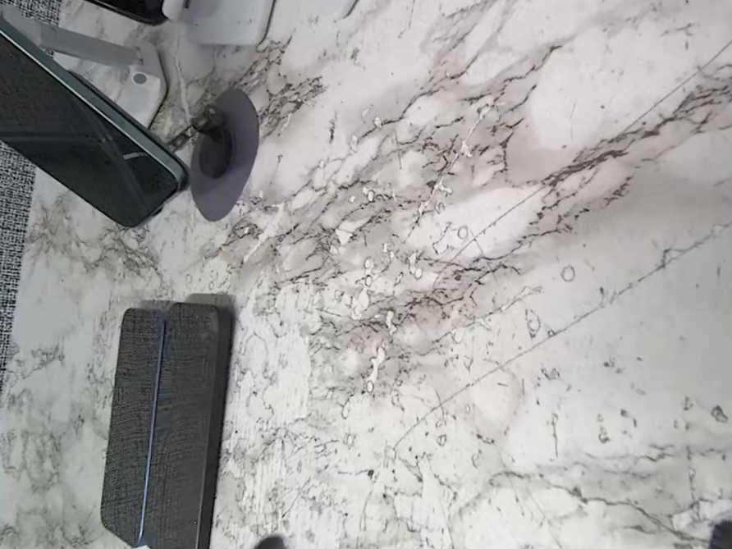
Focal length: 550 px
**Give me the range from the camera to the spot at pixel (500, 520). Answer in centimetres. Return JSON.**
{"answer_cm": 20.3}

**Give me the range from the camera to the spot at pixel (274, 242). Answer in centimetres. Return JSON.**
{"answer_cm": 34.0}

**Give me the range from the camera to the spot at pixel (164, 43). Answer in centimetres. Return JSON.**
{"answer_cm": 50.0}

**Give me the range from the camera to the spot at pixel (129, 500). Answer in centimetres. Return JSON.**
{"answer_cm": 41.6}

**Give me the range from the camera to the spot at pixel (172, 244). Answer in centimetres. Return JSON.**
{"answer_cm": 43.8}

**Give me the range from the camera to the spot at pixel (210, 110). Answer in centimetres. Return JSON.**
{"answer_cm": 39.4}

